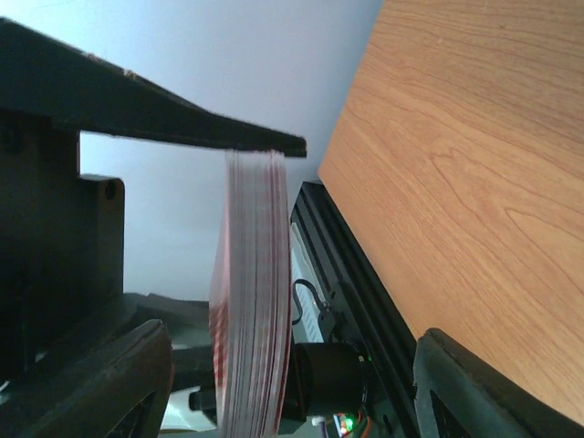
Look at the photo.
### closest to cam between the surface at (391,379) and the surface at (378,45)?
surface at (391,379)

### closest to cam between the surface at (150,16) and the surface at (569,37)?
surface at (569,37)

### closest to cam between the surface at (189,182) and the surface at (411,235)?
surface at (411,235)

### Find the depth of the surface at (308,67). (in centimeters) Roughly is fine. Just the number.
46

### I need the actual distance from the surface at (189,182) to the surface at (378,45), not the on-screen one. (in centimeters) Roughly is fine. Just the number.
31

